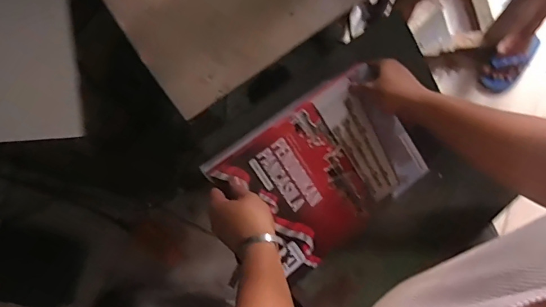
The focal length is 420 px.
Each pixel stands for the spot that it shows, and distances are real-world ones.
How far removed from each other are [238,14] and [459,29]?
3.039ft

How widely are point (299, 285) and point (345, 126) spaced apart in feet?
0.825

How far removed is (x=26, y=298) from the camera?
3.064 feet

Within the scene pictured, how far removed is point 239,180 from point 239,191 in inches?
0.72

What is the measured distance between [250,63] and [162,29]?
0.407 ft

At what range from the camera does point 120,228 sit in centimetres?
103.1

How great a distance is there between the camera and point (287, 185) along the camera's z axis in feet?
2.052

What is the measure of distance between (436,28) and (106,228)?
3.516ft

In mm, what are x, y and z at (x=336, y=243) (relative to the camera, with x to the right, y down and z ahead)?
(100, 141, 655)

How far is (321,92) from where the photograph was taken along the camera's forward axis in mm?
639

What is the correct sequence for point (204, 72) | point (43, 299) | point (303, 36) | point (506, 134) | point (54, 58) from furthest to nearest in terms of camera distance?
1. point (43, 299)
2. point (303, 36)
3. point (204, 72)
4. point (506, 134)
5. point (54, 58)

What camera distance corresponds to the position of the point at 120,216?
3.389ft

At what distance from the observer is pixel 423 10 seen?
1245mm

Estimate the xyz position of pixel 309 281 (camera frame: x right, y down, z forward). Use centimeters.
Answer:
(5.4, 19.0, 61.9)

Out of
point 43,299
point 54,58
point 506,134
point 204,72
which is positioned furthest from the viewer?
point 43,299

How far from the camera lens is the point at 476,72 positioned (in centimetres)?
124.6

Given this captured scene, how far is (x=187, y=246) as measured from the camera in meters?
1.076

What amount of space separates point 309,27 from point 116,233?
0.712 m

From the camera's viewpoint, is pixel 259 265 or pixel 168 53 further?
pixel 168 53

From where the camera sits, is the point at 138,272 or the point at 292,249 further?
the point at 138,272

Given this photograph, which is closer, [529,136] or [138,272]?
[529,136]

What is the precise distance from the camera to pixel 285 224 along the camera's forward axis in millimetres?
627

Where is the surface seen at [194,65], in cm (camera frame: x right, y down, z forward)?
(-10.2, -11.5, 54.4)
